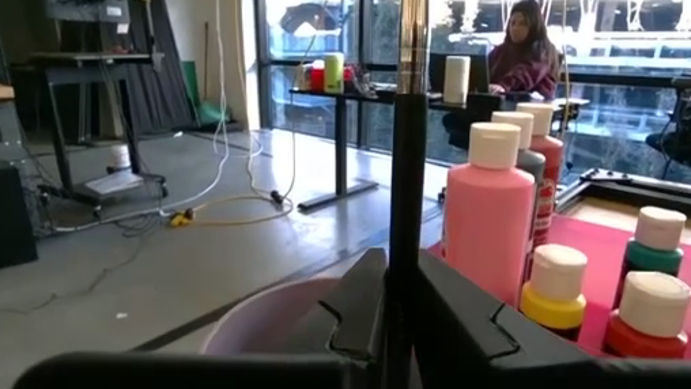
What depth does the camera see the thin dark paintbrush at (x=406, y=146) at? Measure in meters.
0.09

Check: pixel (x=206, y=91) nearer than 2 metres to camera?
No

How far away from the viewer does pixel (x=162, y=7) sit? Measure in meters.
4.67

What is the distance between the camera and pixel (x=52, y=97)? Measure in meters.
2.61

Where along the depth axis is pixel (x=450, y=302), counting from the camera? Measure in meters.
0.07

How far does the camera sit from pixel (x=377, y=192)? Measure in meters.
3.24

